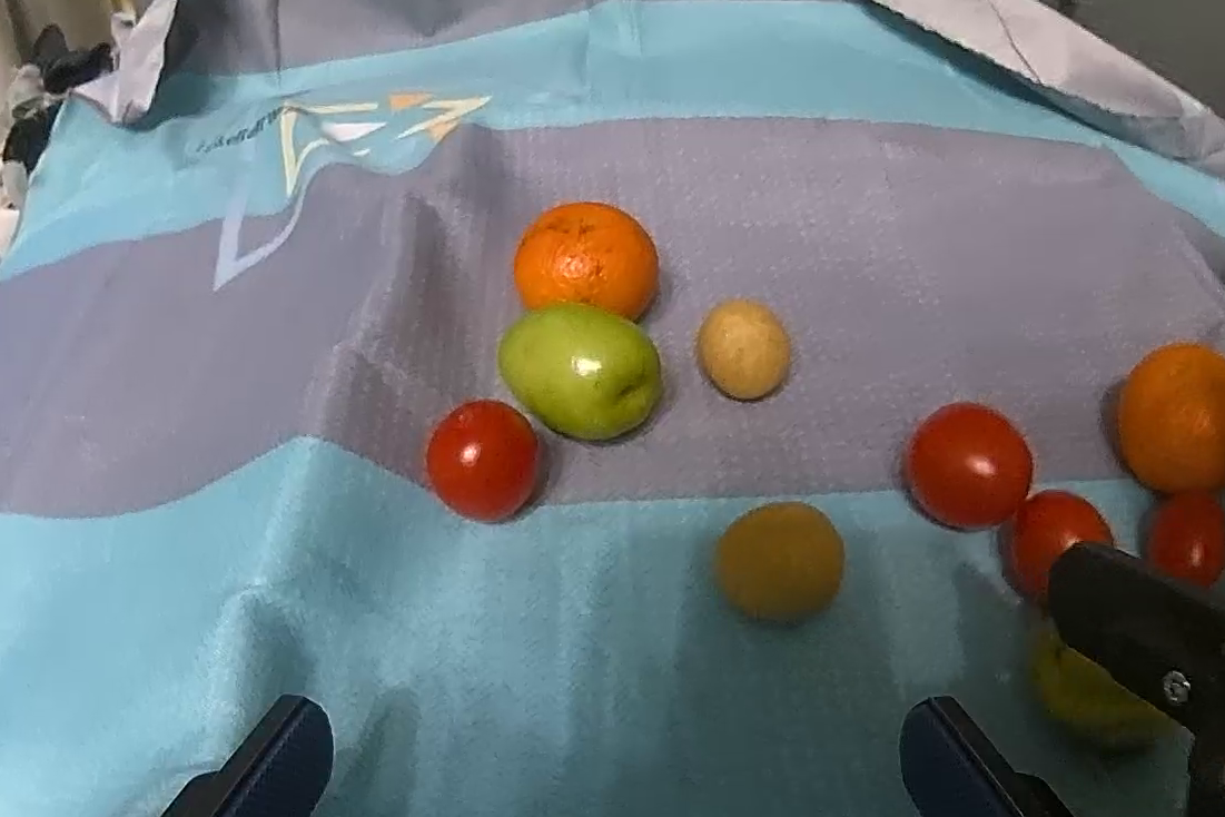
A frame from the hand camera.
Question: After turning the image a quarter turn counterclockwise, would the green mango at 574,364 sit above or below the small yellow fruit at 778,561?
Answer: below

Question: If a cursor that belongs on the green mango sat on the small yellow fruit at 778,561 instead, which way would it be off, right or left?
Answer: right

